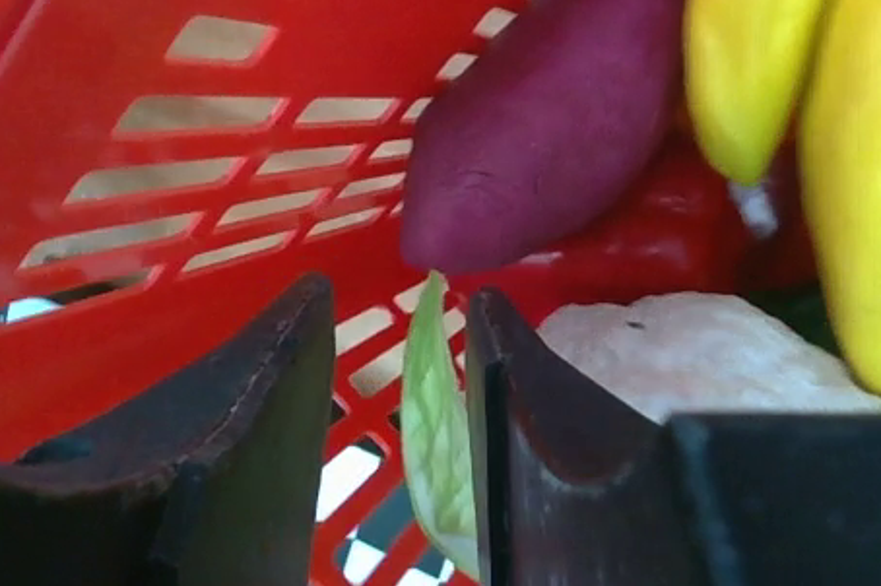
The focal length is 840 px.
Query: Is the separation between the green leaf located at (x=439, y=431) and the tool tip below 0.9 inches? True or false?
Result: False
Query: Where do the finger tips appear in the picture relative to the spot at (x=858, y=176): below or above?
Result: Below
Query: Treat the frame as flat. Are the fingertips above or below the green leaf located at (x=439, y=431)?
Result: Above
